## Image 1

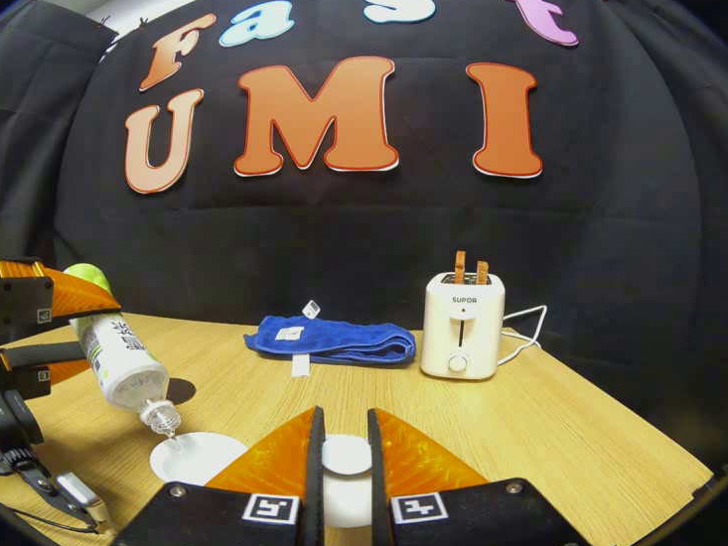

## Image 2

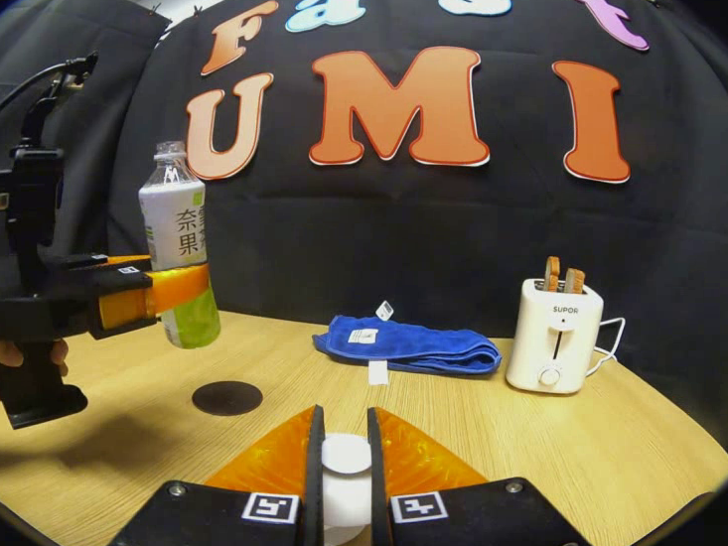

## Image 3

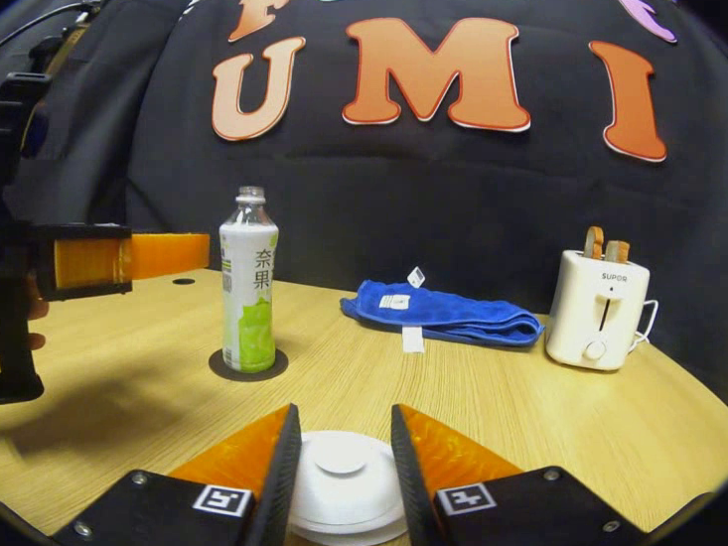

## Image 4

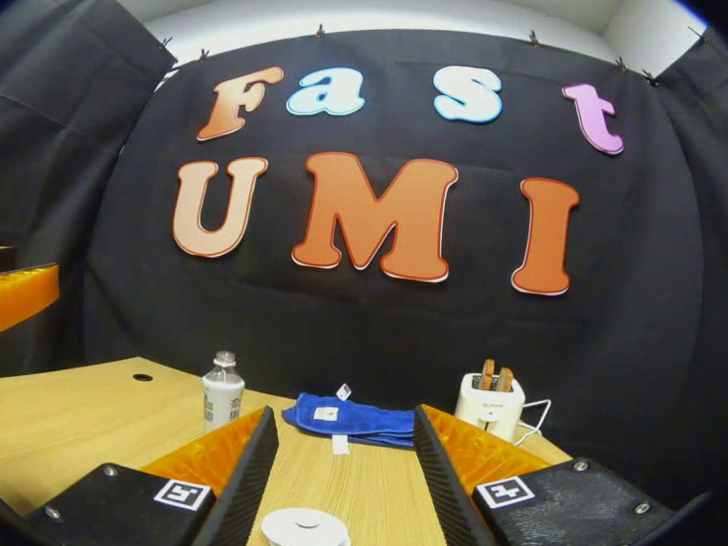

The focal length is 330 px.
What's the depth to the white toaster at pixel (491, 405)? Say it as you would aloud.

Forty-three centimetres

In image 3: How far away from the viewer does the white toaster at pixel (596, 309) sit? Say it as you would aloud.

Thirty centimetres

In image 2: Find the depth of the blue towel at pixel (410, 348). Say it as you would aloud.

Forty-nine centimetres

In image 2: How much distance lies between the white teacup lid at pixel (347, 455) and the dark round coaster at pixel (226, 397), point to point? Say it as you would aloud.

Thirty-one centimetres

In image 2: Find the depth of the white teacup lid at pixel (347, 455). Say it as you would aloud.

Eleven centimetres

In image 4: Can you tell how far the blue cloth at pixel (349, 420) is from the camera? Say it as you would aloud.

Fifty-eight centimetres

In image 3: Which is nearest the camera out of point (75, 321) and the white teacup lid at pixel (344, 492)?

The white teacup lid at pixel (344, 492)

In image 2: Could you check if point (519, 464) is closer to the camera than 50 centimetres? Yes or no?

Yes

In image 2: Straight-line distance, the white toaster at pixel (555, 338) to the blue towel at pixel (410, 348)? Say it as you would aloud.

Twenty-three centimetres

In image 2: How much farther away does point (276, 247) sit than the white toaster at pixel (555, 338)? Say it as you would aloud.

Thirty-one centimetres

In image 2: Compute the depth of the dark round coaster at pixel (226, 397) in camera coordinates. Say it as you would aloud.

Thirty-five centimetres

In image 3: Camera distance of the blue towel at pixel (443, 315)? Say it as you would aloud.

Forty-six centimetres

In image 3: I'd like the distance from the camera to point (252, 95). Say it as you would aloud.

Sixty centimetres

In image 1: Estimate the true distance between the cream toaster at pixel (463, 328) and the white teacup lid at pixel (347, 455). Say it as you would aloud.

Thirty-three centimetres

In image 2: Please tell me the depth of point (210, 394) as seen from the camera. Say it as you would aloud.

Thirty-five centimetres

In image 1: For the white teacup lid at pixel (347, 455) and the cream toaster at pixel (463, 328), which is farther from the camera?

The cream toaster

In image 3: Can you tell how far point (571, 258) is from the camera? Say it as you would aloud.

Thirty-four centimetres

